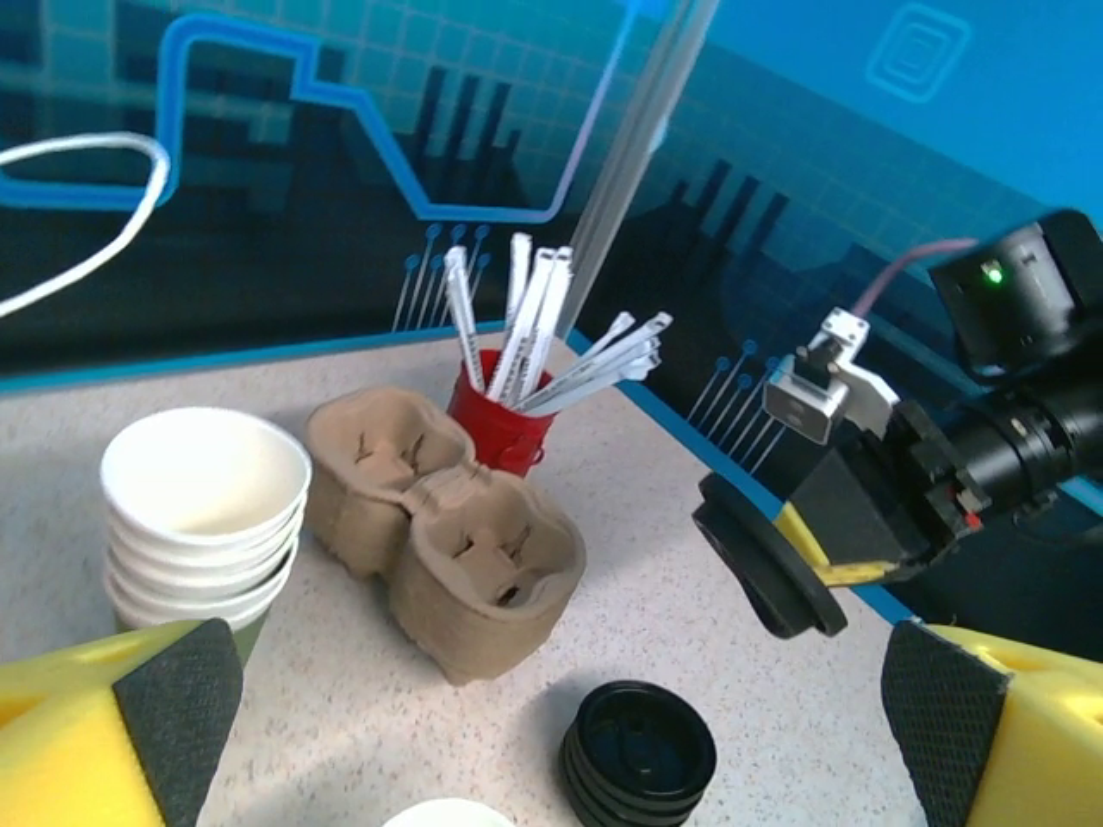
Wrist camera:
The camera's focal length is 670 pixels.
- If I drew a straight line from the brown pulp cup carrier located at (479, 559) to the lid located at (645, 741), how long would it be?
(A) 21.5 inches (B) 11.7 inches (C) 6.3 inches
- C
- Would you mind estimating how wide the lid located at (645, 741) is?
(A) 5.3 inches (B) 12.8 inches (C) 8.3 inches (D) 3.4 inches
- D
